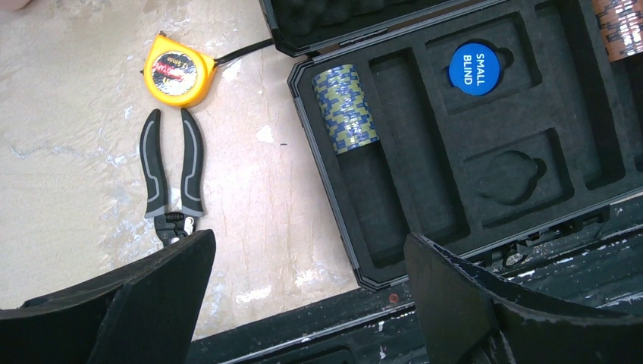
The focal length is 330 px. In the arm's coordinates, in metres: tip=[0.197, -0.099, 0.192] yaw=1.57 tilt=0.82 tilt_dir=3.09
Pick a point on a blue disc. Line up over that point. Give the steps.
Blue disc: pixel (474, 67)
Where the gripper would land: (307, 203)
Error right in the image ≈ 0.153 m
Error up in the image ≈ 0.129 m
Image right, in the arm's axes = (cos(yaw), sin(yaw)) = (cos(1.57), sin(1.57)) = (0.001, 1.000)
Image up, in the arm's axes = (-sin(yaw), cos(yaw)) = (-1.000, 0.001)
Move = error right * image right + error up * image up = 0.153 * (0.001, 1.000) + 0.129 * (-1.000, 0.001) = (-0.129, 0.153) m
Goal = tip + move = (0.197, -0.099) + (-0.129, 0.153) = (0.068, 0.054) m
Length of the move = sqrt((-0.129)^2 + 0.153^2) = 0.200 m
Lined up already (within 0.02 m)? 0.200 >= 0.02, so no
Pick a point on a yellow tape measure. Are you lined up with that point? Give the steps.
Yellow tape measure: pixel (180, 70)
Where the gripper would land: (307, 203)
Error right in the image ≈ -0.117 m
Error up in the image ≈ 0.124 m
Image right, in the arm's axes = (cos(yaw), sin(yaw)) = (cos(1.57), sin(1.57)) = (0.001, 1.000)
Image up, in the arm's axes = (-sin(yaw), cos(yaw)) = (-1.000, 0.001)
Move = error right * image right + error up * image up = -0.117 * (0.001, 1.000) + 0.124 * (-1.000, 0.001) = (-0.124, -0.117) m
Goal = tip + move = (0.197, -0.099) + (-0.124, -0.117) = (0.073, -0.216) m
Length of the move = sqrt((-0.124)^2 + (-0.117)^2) = 0.170 m
Lined up (within 0.02 m)? 0.170 >= 0.02, so no
